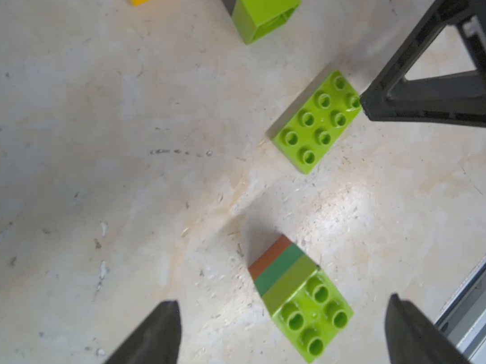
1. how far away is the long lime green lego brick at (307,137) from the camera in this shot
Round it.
The long lime green lego brick at (307,137) sits about 0.19m away.
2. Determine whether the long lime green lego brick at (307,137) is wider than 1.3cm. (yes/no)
yes
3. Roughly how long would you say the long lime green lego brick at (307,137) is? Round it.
0.06m or so.
